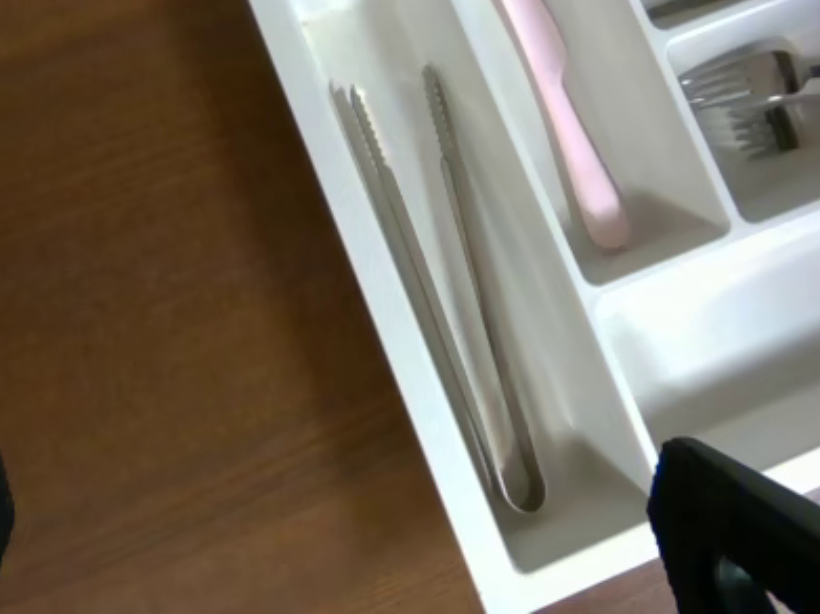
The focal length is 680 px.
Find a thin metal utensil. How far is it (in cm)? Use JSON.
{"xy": [489, 434], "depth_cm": 34.0}
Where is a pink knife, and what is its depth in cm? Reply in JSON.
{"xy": [531, 26], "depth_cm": 37.1}
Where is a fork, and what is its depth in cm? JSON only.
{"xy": [764, 70], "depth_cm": 36.4}
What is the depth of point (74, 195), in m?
0.36
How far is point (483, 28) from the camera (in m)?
0.38
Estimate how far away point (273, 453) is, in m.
0.34
